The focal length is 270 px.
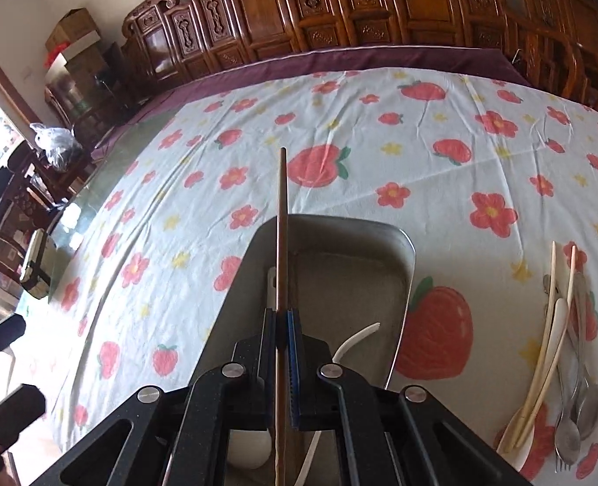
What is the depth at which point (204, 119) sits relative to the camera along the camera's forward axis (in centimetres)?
51.7

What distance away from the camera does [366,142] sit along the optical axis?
0.320m

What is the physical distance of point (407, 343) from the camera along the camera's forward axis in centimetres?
18.2

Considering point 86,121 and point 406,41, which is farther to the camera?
point 86,121

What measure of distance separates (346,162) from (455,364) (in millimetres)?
242

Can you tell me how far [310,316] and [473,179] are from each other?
0.224 metres

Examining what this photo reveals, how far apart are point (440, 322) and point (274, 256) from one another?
0.147 m

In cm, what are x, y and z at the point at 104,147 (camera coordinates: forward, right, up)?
(108.1, -101.0, 51.3)

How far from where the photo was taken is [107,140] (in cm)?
110.4

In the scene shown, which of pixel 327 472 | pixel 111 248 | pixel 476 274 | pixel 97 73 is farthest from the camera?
pixel 97 73

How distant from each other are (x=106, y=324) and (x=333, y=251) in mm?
299

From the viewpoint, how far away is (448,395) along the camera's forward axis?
15.0 centimetres

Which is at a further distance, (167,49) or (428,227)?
(167,49)

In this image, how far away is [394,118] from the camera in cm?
33.5

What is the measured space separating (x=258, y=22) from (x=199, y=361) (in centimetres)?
132.4

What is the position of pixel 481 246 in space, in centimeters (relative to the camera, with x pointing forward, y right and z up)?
(20.4, 16.5, -0.2)

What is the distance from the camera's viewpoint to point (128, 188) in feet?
1.492

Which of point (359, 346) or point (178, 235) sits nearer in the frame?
point (359, 346)

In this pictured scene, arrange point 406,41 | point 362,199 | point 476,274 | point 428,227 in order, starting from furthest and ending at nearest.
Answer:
point 406,41
point 362,199
point 428,227
point 476,274

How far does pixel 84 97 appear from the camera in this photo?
1113mm

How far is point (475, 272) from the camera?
19.4 centimetres

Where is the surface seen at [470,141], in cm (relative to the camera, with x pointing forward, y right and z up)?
(27.6, 21.9, 13.0)

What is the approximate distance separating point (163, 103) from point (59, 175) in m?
0.814
